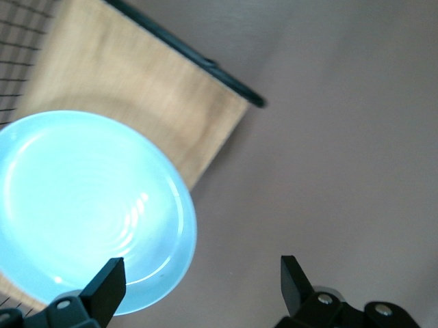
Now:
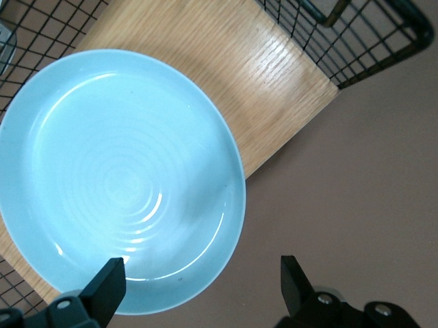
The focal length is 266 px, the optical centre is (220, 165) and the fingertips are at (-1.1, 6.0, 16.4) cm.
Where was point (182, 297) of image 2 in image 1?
[165, 289]
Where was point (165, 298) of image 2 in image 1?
[152, 293]
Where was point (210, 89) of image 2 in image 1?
[144, 122]
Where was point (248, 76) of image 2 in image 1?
[172, 106]
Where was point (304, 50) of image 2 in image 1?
[213, 75]
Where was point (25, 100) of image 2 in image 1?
out of view
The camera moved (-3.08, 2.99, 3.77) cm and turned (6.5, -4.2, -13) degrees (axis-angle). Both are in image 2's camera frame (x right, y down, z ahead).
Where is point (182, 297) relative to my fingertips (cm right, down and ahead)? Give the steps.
In image 1: (165, 289)
Lens distortion: small
Without the rotation = (165, 289) rotated by (-6.5, 4.2, 13) degrees = (151, 311)
Disparity in x = 151 - 182 = -31 px
Pixels from centre = 151 - 220 = -69 px
Depth = (focal length * move right - pixels from centre * move ahead) / disparity = (266 * (-3.08) - (-69) * 3.77) / (-31) = (-819.28 - (-260.13)) / (-31) = -559.15 / (-31) = 18.0 cm
Right of the camera: about -2.6 cm
Down from the camera: about 9.1 cm
From the fingertips = (right, down, depth) - fingertips = (-2.6, 9.1, 18.0) - (-1.1, 6.0, 16.4) = (-1.5, 3.1, 1.6) cm
Between the fingers? no
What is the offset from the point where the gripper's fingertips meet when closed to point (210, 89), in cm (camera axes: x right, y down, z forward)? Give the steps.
In image 1: (144, 122)
Lens distortion: small
Without the rotation = (144, 122) rotated by (-6.5, 4.2, 13) degrees = (173, 139)
Disparity in y = 139 - 89 = 50 px
Pixels from centre = 139 - 165 = -26 px
Depth = (focal length * move down - pixels from centre * move ahead) / disparity = (266 * 2.99 - (-26) * 3.77) / 50 = (795.34 - (-98.02)) / 50 = 893.36 / 50 = 17.9 cm
Right of the camera = (x - centre x) * depth / focal length = (210 - 220) * 17.9 / 266 = -0.7 cm
Down from the camera = (y - centre y) * depth / focal length = (89 - 165) * 17.9 / 266 = -5.1 cm
From the fingertips = (right, down, depth) - fingertips = (-0.7, -5.1, 17.9) - (-1.1, 6.0, 16.4) = (0.4, -11.1, 1.5) cm
Between the fingers? no
